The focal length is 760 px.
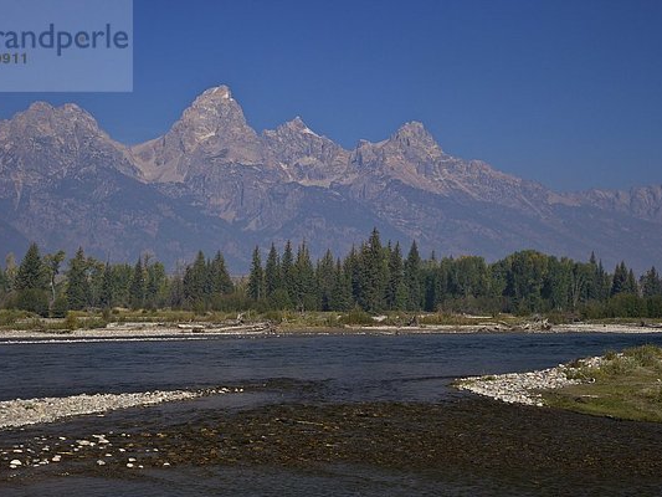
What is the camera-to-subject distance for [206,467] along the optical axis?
23.6 meters

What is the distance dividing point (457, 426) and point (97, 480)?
14.8m

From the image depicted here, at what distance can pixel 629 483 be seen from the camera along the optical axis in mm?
22136

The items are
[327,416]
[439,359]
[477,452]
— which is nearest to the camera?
[477,452]

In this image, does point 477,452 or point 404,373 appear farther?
point 404,373

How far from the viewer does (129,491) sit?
20.8 metres

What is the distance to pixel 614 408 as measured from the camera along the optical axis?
34191mm

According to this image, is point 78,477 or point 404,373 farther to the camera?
point 404,373

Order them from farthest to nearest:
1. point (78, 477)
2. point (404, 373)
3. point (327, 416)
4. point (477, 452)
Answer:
point (404, 373) > point (327, 416) > point (477, 452) > point (78, 477)

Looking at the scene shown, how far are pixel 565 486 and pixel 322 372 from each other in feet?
111

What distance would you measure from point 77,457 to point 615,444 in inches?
728

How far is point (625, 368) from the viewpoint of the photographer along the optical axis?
1883 inches

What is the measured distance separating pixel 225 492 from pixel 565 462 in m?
11.1

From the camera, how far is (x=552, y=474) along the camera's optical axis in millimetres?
23228

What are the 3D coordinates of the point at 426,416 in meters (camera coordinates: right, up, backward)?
(4.17, -7.35, -33.17)

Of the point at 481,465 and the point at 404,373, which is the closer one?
the point at 481,465

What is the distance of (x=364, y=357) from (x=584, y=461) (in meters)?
44.7

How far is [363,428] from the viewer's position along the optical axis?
3039 centimetres

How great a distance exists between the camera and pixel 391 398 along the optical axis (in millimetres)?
39653

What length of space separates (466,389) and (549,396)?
5.51m

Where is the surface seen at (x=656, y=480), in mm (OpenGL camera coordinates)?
(9601, -6839, -22559)

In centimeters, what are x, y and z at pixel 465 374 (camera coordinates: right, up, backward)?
(923, -869, -5242)

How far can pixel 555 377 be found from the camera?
1814 inches
